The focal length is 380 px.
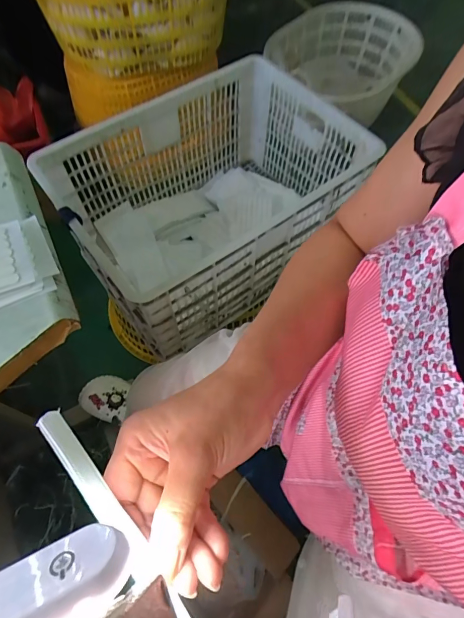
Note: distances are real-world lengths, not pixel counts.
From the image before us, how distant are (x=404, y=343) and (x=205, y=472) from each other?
0.429ft

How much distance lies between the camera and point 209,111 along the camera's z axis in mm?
944

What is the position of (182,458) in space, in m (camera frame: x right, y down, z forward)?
(-0.027, 0.083, 0.211)

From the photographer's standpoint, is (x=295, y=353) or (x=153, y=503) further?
(x=295, y=353)

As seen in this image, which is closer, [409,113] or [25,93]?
[25,93]

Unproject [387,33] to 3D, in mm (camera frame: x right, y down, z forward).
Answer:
(810, -1436, 1978)

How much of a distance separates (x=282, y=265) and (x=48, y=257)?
0.52m

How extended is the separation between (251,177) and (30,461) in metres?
1.00

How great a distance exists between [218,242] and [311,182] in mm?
311

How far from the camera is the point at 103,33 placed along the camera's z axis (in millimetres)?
1087

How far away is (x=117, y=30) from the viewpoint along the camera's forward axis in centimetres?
107.6

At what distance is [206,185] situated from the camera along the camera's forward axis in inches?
43.65

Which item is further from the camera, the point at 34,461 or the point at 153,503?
the point at 34,461

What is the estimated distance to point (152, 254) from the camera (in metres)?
0.94

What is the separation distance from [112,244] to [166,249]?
132 millimetres

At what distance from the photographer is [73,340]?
1.08 m

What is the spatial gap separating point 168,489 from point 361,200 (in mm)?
275

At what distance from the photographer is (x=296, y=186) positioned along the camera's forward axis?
3.516 ft

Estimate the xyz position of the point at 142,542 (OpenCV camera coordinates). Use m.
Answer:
(-0.049, 0.126, 0.206)

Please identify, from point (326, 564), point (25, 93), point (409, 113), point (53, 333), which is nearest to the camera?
point (53, 333)

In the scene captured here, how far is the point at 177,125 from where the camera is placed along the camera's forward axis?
923 millimetres

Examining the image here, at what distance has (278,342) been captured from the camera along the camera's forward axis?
0.29 metres

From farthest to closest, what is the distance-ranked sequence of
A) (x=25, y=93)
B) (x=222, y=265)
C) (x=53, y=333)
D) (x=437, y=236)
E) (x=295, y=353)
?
(x=25, y=93)
(x=222, y=265)
(x=53, y=333)
(x=295, y=353)
(x=437, y=236)
